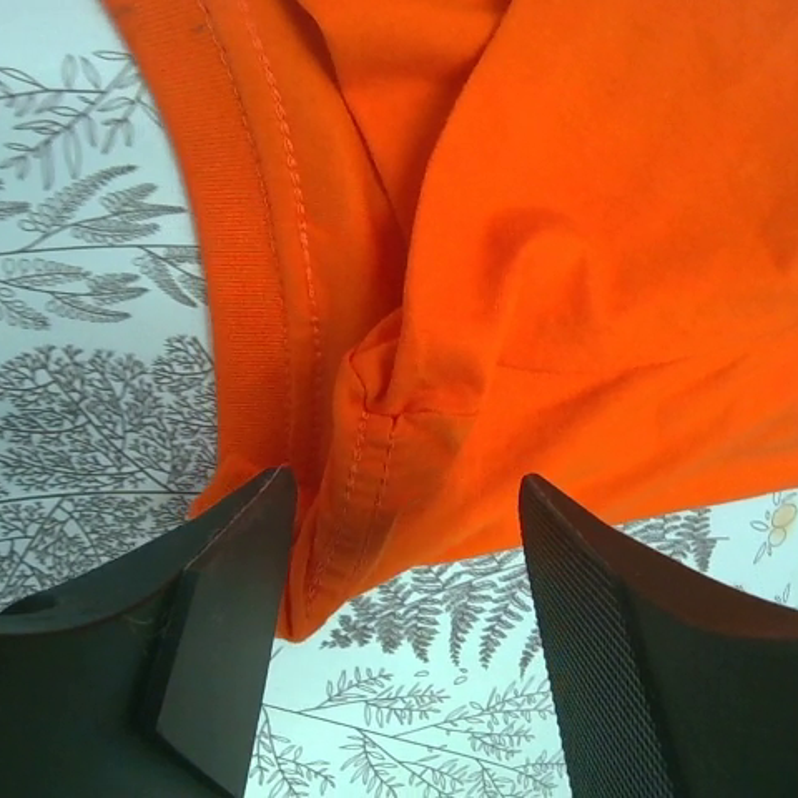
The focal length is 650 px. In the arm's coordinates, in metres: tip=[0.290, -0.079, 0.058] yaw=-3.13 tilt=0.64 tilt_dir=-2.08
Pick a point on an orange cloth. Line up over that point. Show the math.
Orange cloth: at (614, 248)
Going straight down, the gripper lands at: (379, 456)
Offset right in the image: about 0.072 m
Offset up in the image: about 0.048 m
Image right, in the arm's axes = (cos(yaw), sin(yaw)) = (cos(-3.13), sin(-3.13)) = (-1.000, -0.012)
Image up, in the arm's axes = (-sin(yaw), cos(yaw)) = (0.012, -1.000)
Move = offset right * image right + offset up * image up = 0.072 * (-1.000, -0.012) + 0.048 * (0.012, -1.000) = (-0.071, -0.049) m
Goal = tip + move = (0.290, -0.079) + (-0.071, -0.049) = (0.219, -0.128) m
Length of the move = sqrt((-0.071)^2 + (-0.049)^2) = 0.086 m
Lined up to begin with (within 0.02 m)? 0.086 >= 0.02, so no
